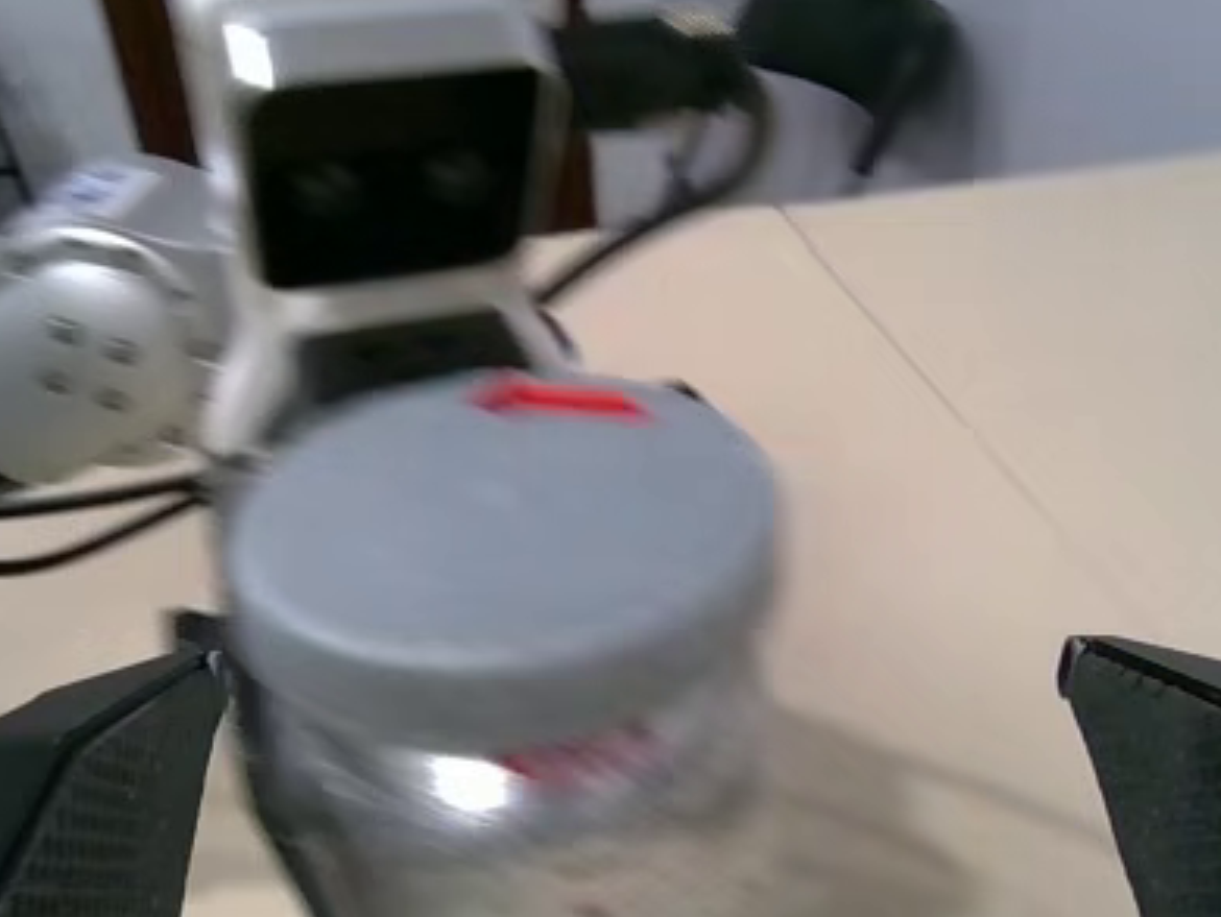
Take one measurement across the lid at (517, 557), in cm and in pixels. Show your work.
True size: about 4.2 cm
Edge pixels: (229, 599), (775, 521)
Apparent size = sqrt((775 - 229)^2 + (599 - 521)^2) = 552 px
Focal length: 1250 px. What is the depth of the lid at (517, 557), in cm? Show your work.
Distance = focal length * true size / apparent size = 1250 * 4.2 / 552 = 9.5 cm
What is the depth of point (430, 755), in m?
0.089
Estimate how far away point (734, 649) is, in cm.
9.3
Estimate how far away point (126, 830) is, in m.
0.079
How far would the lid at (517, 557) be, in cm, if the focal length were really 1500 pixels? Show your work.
Distance = focal length * true size / apparent size = 1500 * 4.2 / 552 = 11.4 cm
